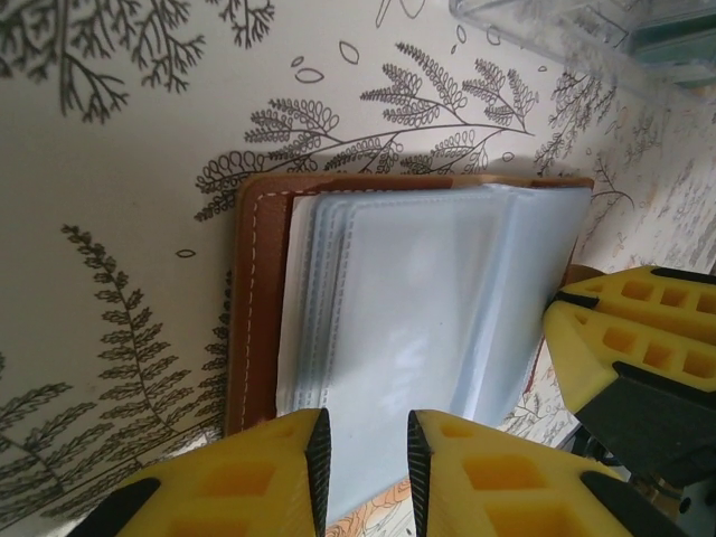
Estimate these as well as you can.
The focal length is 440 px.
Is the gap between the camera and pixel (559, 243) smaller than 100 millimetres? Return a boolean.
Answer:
false
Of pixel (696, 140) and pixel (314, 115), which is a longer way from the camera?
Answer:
pixel (696, 140)
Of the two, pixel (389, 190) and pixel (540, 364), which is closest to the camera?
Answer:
pixel (389, 190)
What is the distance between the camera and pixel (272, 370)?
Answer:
about 94 millimetres
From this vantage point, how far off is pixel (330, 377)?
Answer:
about 99 millimetres
